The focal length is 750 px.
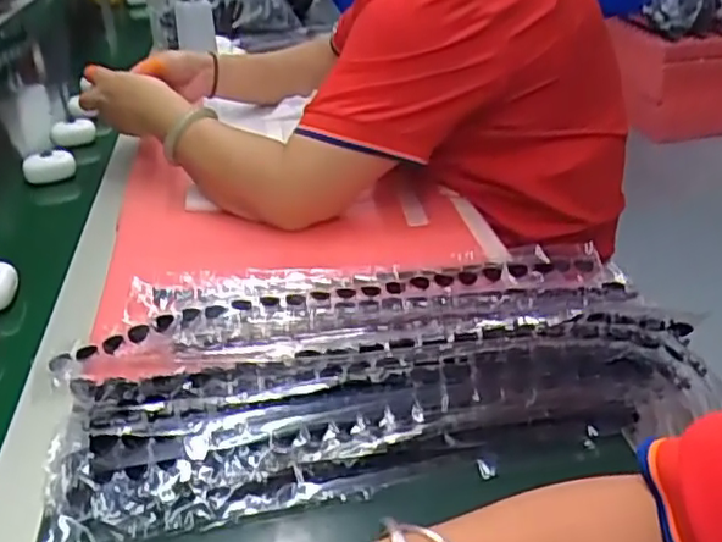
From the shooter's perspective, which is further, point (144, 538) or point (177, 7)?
point (177, 7)

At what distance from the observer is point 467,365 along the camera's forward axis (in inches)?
18.04

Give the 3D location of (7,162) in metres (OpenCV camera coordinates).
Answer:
(-0.663, -0.203, 1.381)

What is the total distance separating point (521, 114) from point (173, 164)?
0.343 m

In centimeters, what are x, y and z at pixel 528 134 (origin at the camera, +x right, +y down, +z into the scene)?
(16.1, -13.1, 72.9)

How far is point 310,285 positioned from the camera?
606 millimetres

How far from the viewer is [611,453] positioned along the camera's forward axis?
1.523 feet

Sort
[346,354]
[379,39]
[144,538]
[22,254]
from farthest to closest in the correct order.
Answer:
[22,254] > [379,39] > [346,354] > [144,538]

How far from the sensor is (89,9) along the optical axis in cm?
247.7

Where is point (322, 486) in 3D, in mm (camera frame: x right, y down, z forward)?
(-22, 125, 435)

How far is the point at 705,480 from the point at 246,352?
32.8 cm

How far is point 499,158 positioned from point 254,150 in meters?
0.237

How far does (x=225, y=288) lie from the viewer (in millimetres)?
593

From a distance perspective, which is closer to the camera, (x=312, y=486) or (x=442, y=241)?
(x=312, y=486)

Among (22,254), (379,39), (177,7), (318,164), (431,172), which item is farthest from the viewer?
(22,254)

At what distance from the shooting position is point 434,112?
67.5 centimetres

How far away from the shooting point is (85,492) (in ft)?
1.340

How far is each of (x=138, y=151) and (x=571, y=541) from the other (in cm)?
70.1

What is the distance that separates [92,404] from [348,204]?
1.198 ft

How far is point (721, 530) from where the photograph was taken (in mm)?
285

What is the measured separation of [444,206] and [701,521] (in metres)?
0.471

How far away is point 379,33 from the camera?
0.602 meters

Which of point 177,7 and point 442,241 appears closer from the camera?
point 442,241
